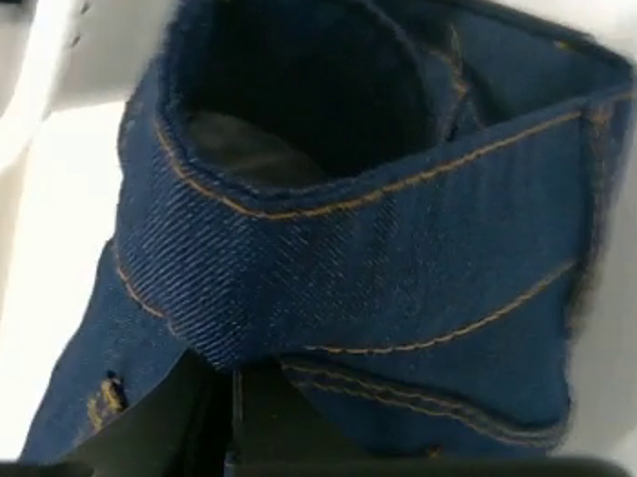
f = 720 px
how much to nudge the hand left or right for the waistband seen at [403, 233]
Answer in a sentence. Laterally, the waistband seen at [403, 233] lies away from the gripper tips by 3.2 centimeters to the right.
What distance separates the waistband seen at [403, 233] from the camera? Answer in a sentence. The range from the camera to the waistband seen at [403, 233] is 13.3 centimeters.
